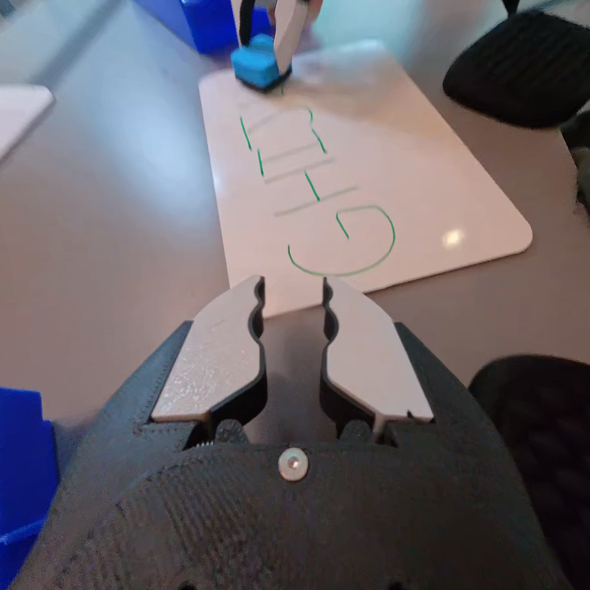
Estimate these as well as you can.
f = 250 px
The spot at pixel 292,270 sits 187mm from the camera.
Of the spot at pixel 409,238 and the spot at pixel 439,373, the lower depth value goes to the spot at pixel 439,373.
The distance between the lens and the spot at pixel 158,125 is 271mm.
